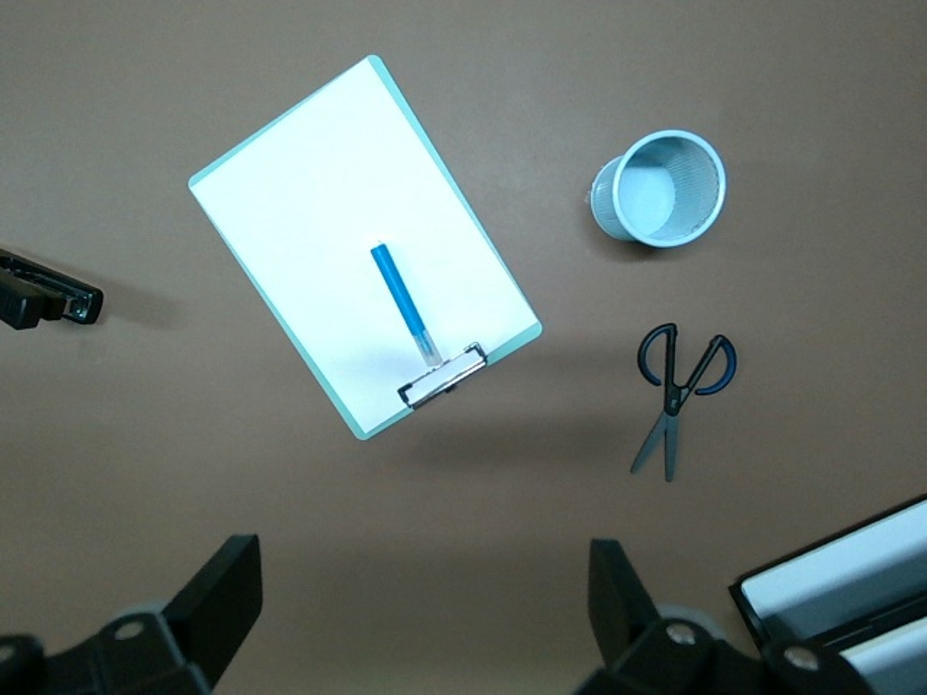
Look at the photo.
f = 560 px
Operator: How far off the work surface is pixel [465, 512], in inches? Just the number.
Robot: 0.0
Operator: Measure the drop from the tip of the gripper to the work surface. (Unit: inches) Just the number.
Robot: 15.9
